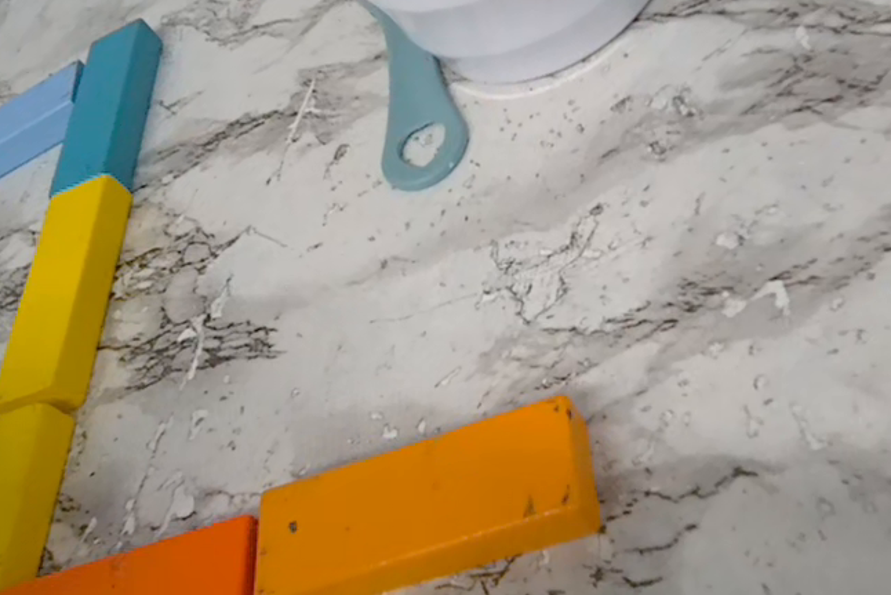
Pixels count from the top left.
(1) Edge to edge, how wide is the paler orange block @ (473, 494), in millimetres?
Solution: 30
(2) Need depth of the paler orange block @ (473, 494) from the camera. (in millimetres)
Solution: 217
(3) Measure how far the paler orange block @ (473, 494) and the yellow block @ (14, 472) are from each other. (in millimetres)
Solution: 165
